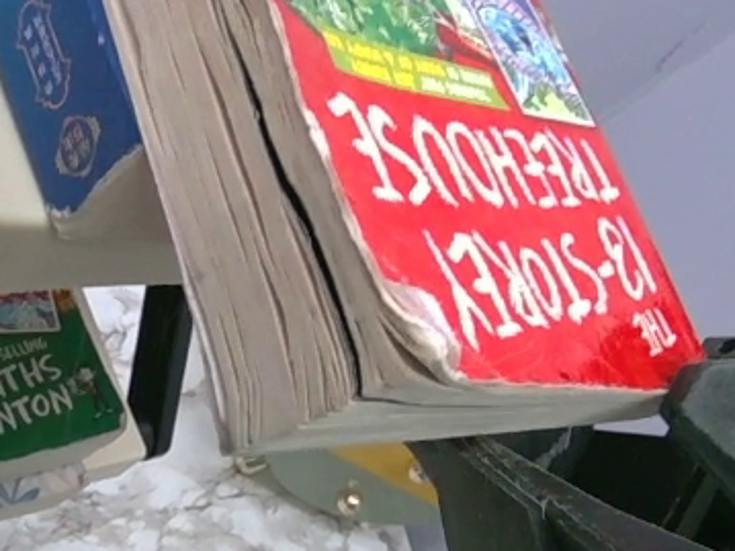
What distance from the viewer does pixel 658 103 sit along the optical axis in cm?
88.5

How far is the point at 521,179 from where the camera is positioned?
0.533ft

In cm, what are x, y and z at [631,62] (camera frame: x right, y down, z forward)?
(22.7, -18.6, 84.9)

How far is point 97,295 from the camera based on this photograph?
735mm

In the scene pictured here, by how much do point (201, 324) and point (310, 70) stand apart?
3.5 centimetres

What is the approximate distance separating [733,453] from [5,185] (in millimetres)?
133

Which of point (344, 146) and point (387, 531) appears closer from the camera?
point (344, 146)

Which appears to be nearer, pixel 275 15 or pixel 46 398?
pixel 275 15

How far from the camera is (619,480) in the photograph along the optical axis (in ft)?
0.896

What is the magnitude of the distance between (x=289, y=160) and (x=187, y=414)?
0.674 meters

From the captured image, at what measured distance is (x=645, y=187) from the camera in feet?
2.886

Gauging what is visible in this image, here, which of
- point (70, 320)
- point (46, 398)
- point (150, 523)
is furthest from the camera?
point (150, 523)

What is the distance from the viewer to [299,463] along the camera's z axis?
73.5 centimetres

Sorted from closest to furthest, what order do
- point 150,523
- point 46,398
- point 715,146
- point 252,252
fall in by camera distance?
point 252,252 < point 46,398 < point 150,523 < point 715,146

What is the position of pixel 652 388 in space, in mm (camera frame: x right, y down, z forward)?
(48, 20, 163)

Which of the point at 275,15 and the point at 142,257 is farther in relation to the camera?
the point at 142,257

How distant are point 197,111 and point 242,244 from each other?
0.019m

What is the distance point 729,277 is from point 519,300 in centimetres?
74.2

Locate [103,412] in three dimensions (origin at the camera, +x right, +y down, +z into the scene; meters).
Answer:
(-0.095, 0.049, 0.306)

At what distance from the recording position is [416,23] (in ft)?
0.521

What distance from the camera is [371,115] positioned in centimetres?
12.5

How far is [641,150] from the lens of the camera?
88.7 cm

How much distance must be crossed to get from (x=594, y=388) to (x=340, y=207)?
62 mm
